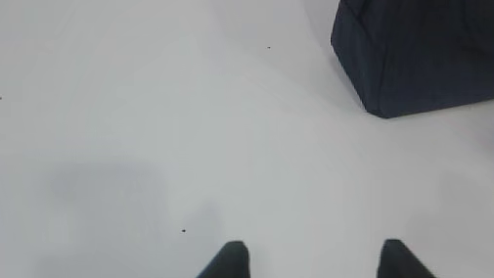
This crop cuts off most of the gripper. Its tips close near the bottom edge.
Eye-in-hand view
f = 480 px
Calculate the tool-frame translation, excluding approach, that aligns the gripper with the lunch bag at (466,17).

right by 4.6 inches and up by 1.4 inches

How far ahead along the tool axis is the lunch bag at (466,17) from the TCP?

approx. 10.8 inches

